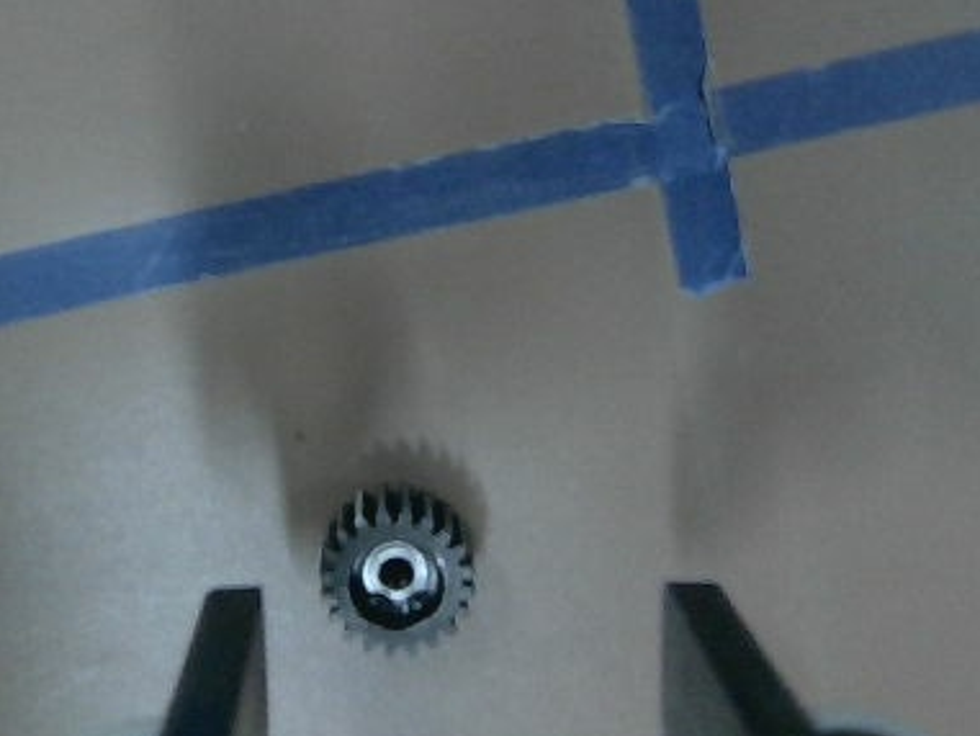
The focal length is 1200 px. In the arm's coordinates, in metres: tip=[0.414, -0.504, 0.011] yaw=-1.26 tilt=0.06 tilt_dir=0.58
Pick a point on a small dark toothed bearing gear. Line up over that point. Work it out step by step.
Small dark toothed bearing gear: at (399, 577)
Going straight down, the gripper lands at: (456, 610)
Gap right in the image ≈ -0.008 m
Gap up in the image ≈ 0.005 m
Image right, in the arm's axes = (cos(yaw), sin(yaw)) = (cos(-1.26), sin(-1.26)) = (0.306, -0.952)
Image up, in the arm's axes = (-sin(yaw), cos(yaw)) = (0.952, 0.306)
Move = gap right × image right + gap up × image up = -0.008 × (0.306, -0.952) + 0.005 × (0.952, 0.306) = (0.002, 0.009) m
Target = tip + move = (0.414, -0.504) + (0.002, 0.009) = (0.416, -0.495) m
Length of the move = √(0.002² + 0.009²) = 0.009 m
Already lined up (within 0.02 m)? 0.009 < 0.02, so yes
